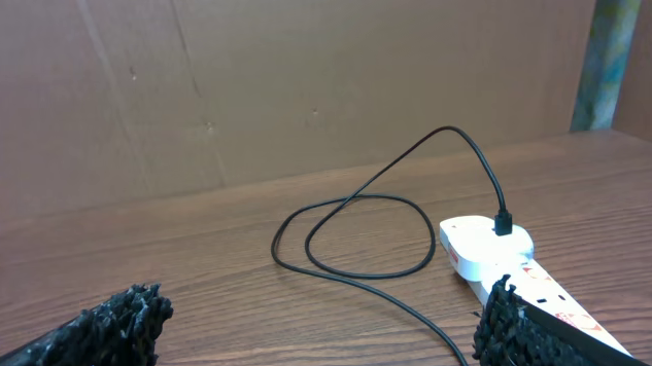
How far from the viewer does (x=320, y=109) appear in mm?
593

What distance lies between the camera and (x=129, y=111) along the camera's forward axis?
58.0 centimetres

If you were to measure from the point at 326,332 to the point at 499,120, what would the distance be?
0.514 m

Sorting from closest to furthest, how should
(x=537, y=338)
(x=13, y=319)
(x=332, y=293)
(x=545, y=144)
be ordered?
(x=537, y=338), (x=332, y=293), (x=13, y=319), (x=545, y=144)

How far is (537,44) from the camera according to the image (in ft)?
1.853

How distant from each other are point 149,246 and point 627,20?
0.846 metres

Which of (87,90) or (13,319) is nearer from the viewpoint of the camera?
(13,319)

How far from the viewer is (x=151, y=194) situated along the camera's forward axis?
25.42 inches

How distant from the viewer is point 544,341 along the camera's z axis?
70mm

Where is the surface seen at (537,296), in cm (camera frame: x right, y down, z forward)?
(17.6, 9.5, 27.8)

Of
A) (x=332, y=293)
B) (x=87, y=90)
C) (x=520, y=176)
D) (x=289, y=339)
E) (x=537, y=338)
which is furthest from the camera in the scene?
(x=87, y=90)

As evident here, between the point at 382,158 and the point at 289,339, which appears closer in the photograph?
the point at 289,339

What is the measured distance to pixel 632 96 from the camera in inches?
22.92

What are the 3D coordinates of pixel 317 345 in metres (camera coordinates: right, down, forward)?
(-0.007, 0.145, 0.296)

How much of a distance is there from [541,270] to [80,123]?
0.715 meters

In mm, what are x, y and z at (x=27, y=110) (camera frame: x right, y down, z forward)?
(-518, -126, 571)

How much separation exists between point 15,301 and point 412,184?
1.851ft

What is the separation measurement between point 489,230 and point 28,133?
74.8 cm

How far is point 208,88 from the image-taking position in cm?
57.1

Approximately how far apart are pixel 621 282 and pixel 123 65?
71.8cm

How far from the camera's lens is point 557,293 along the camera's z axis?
279mm

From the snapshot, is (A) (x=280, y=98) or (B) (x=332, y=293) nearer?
(B) (x=332, y=293)

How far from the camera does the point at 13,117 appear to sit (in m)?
0.574
